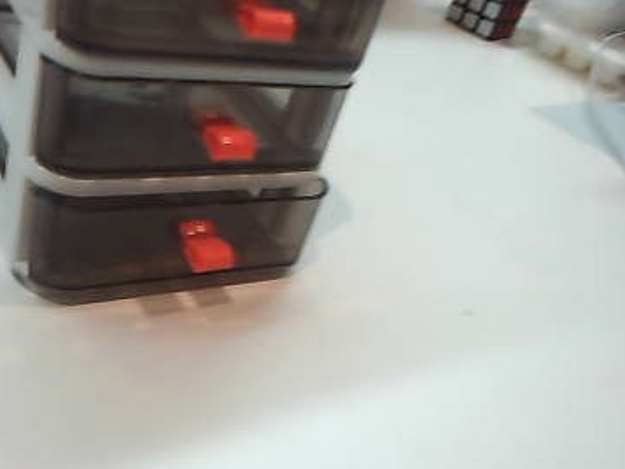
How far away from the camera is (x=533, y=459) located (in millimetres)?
329

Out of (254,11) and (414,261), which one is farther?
(414,261)

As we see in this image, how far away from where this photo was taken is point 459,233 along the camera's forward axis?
0.47 m

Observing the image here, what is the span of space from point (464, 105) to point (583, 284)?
9.11 inches

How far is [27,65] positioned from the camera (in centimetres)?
28.2

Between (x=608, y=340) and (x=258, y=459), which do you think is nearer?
(x=258, y=459)

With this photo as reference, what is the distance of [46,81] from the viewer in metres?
0.28

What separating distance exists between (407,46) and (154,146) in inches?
18.49

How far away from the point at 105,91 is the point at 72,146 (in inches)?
0.93

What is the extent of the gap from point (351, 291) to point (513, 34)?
0.59 metres

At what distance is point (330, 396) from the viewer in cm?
32.1

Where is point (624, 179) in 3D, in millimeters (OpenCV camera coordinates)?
(245, -43, 629)

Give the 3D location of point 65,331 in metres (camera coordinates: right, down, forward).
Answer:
(-0.095, 0.037, 0.305)

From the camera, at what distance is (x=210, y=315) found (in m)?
0.34

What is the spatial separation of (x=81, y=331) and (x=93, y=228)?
0.04 metres

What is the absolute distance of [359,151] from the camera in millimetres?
521

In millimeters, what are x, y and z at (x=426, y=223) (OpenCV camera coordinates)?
(67, -7, 469)

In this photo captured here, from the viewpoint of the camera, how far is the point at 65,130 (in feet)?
0.95

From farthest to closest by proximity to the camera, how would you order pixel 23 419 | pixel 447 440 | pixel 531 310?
pixel 531 310 > pixel 447 440 > pixel 23 419

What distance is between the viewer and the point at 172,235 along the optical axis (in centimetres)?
33.7

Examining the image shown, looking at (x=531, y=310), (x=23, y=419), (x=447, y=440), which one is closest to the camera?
(x=23, y=419)

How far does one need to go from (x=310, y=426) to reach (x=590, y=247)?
0.28 meters

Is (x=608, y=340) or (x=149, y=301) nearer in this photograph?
(x=149, y=301)
